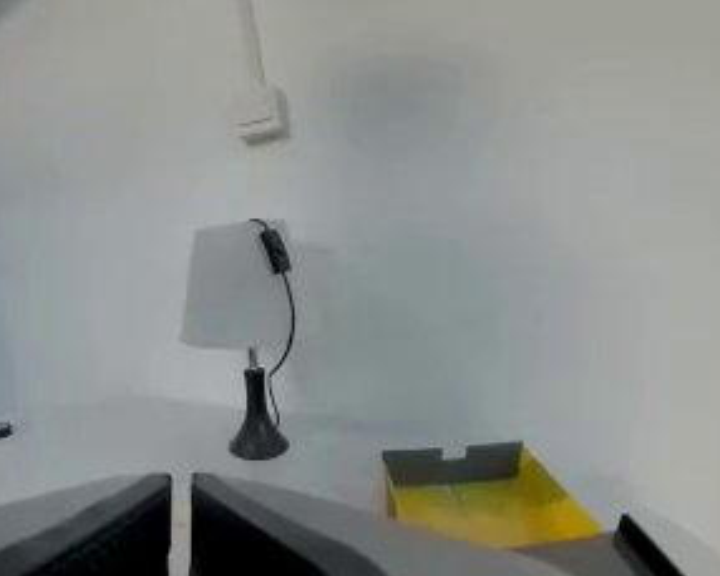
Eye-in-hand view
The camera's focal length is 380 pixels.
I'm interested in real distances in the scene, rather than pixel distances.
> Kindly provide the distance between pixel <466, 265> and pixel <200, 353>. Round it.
About 54 cm
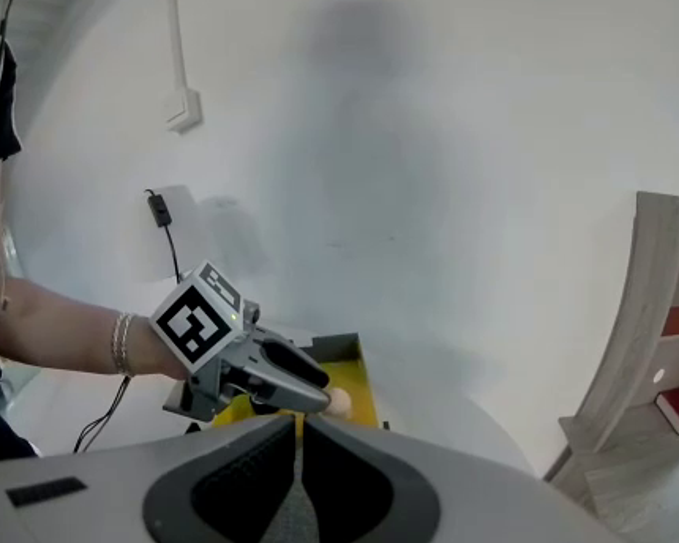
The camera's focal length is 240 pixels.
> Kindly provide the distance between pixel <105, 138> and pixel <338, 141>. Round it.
About 85 cm
